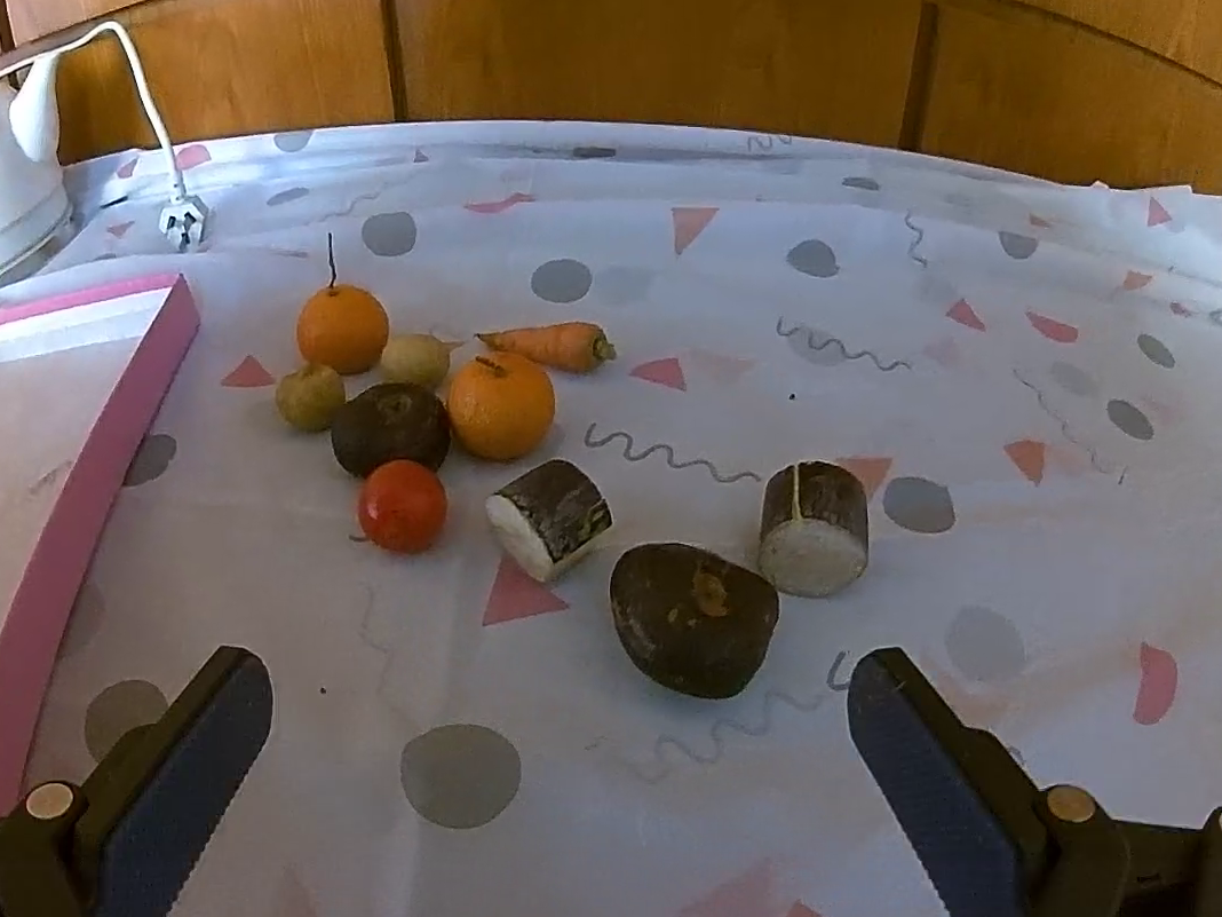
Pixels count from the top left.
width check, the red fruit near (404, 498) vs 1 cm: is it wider yes
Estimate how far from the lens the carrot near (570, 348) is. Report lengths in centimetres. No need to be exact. 29 cm
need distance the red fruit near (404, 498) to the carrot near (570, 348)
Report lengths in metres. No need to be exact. 0.10 m
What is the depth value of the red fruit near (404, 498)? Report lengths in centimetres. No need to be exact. 21 cm
